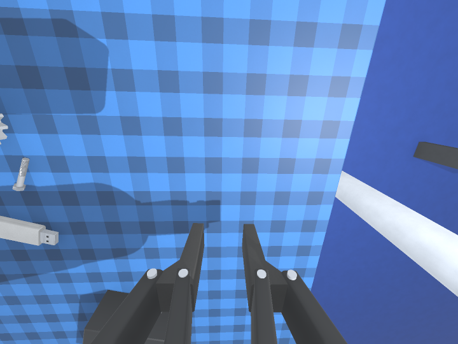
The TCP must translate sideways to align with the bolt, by 16 cm to the left.
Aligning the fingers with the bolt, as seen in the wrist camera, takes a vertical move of 4 cm up.
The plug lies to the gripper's left.
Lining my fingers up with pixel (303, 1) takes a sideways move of 5 cm to the right.
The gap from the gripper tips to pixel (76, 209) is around 13 cm.
